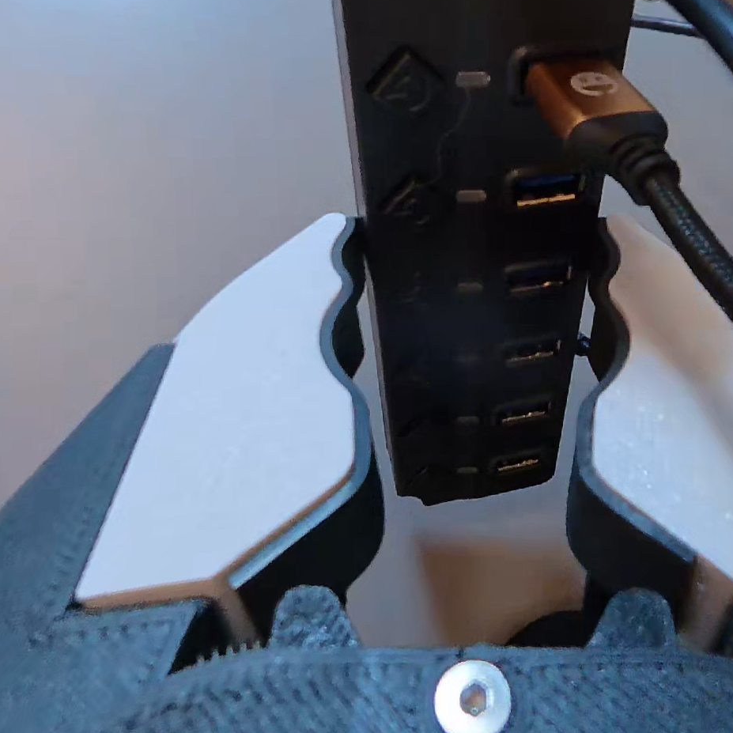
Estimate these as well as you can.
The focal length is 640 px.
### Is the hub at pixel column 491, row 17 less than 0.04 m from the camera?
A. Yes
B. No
B

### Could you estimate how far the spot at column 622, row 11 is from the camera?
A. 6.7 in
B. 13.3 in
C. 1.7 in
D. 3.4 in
D

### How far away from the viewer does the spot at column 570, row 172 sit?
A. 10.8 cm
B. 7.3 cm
A

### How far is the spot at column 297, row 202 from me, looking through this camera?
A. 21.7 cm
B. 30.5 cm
A

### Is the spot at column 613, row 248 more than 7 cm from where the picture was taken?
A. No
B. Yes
B

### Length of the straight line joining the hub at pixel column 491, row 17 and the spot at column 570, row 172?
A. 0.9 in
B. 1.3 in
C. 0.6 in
B

